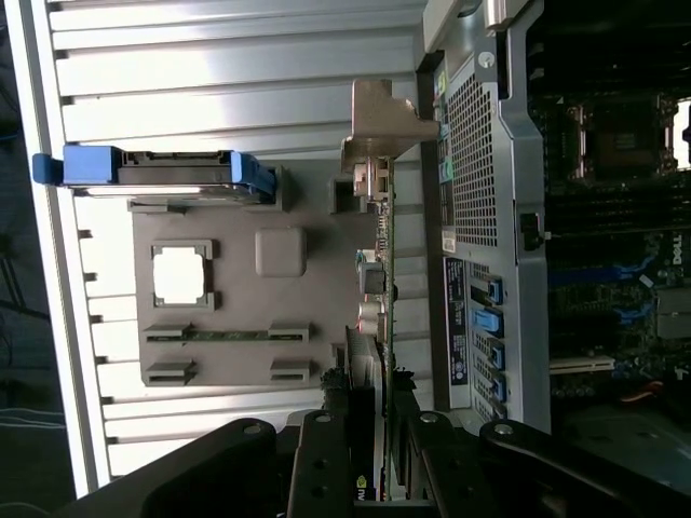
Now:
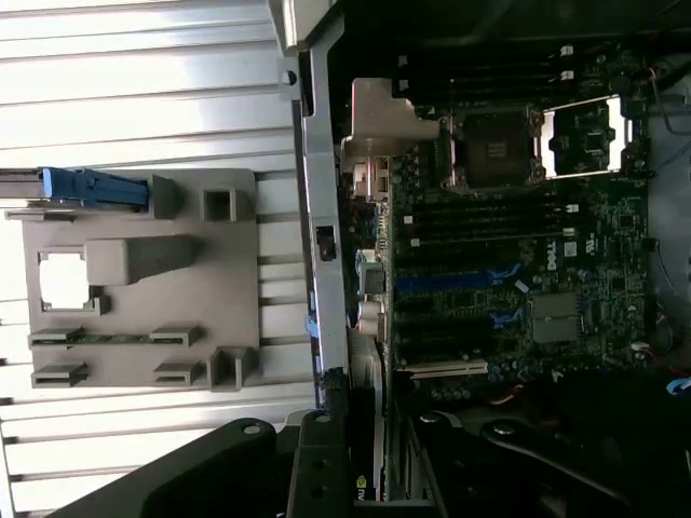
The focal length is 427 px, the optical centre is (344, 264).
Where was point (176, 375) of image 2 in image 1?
[293, 372]
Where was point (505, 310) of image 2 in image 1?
[630, 305]
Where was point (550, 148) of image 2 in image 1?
[683, 138]
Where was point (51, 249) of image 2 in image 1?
[165, 243]
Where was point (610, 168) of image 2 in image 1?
out of view
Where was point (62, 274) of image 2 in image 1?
[175, 268]
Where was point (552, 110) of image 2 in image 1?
[687, 100]
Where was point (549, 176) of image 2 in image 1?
[682, 167]
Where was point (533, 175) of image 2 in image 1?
[663, 167]
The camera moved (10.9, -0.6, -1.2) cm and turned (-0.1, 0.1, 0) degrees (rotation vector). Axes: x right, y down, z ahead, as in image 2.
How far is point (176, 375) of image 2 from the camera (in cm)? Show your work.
Match in image 1: (293, 372)
Lens distortion: small
Without the rotation = (293, 372) rotated by (0.1, -0.1, 0) degrees = (292, 371)
Disparity in x = 292 - 176 = 116 px
Pixels from centre = 292 - 344 = -52 px
Depth = (focal length * move right - pixels from centre * move ahead) / disparity = (427 * 10.9 - (-52) * (-1.2)) / 116 = (4654.3 - 62.4) / 116 = 4591.9 / 116 = 39.6 cm
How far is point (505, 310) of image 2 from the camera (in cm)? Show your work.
Match in image 1: (630, 305)
Lens distortion: small
Without the rotation = (630, 305) rotated by (0.1, -0.1, 0) degrees = (629, 304)
Disparity in x = 629 - 505 = 124 px
Pixels from centre = 629 - 344 = 285 px
Depth = (focal length * move right - pixels from centre * move ahead) / disparity = (427 * 10.9 - 285 * (-1.2)) / 124 = (4654.3 - (-342)) / 124 = 4996.3 / 124 = 40.3 cm
